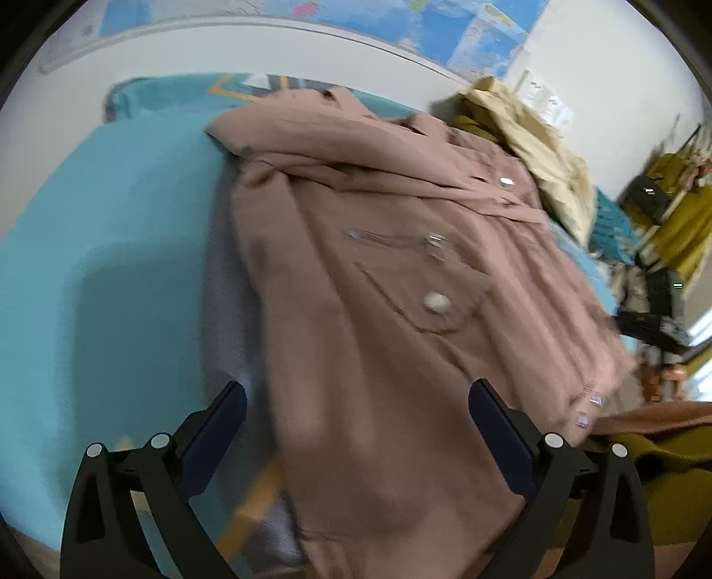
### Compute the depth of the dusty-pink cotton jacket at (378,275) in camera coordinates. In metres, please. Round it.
0.17 m.

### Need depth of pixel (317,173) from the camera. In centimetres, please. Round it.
21 cm.

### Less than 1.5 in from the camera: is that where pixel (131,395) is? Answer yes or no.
No.

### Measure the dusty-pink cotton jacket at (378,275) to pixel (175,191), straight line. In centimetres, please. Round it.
17 cm.

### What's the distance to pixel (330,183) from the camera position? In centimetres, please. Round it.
21 cm.

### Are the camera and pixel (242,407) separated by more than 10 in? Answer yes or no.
No.

